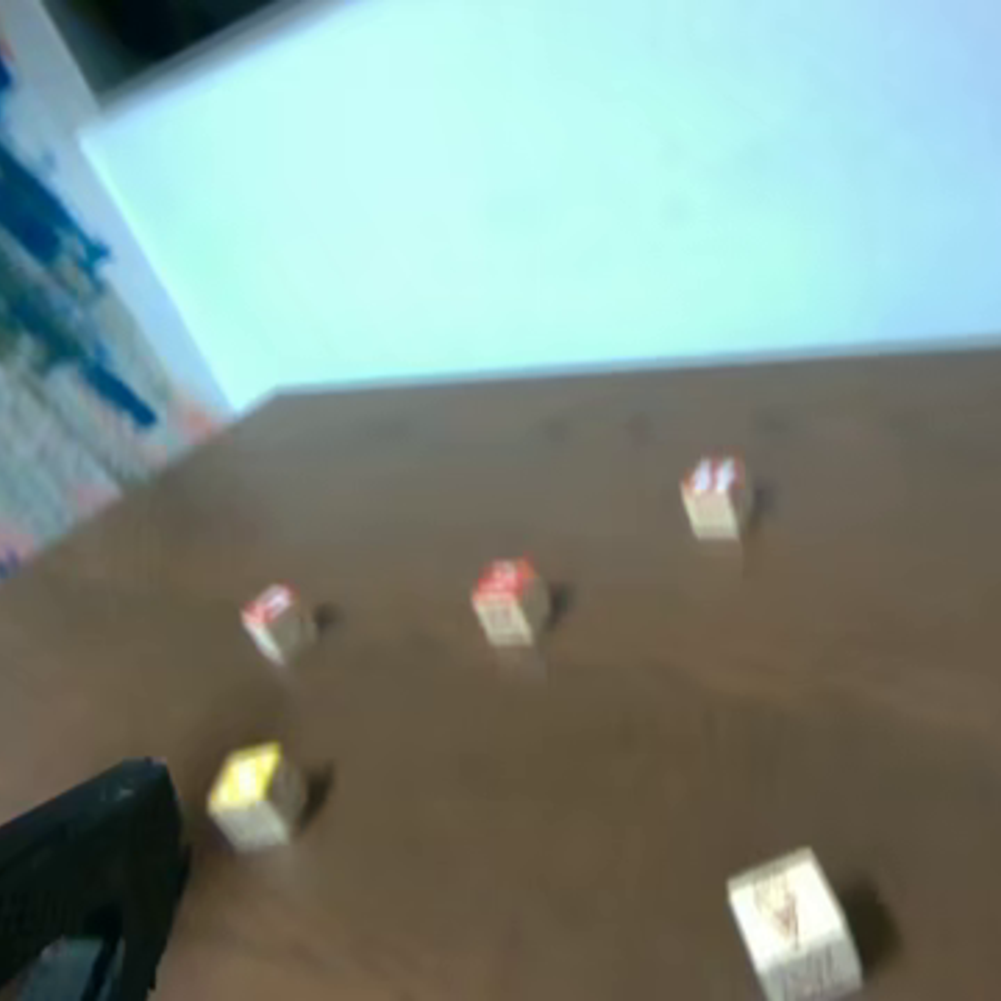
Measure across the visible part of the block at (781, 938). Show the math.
Real size ≈ 3.1 cm
Endpoints: (748, 952), (841, 915)
Size in pixels = √((841 - 748)² + (952 - 915)²) = 100 px
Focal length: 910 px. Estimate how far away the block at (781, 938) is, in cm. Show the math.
Depth = focal length · real size / size in pixels = 910 · 3.1 / 100 = 28.2 cm
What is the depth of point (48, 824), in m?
0.079
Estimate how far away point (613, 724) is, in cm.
41.9
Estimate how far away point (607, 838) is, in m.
0.365
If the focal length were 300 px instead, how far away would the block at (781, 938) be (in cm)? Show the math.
Depth = focal length · real size / size in pixels = 300 · 3.1 / 100 = 9.3 cm
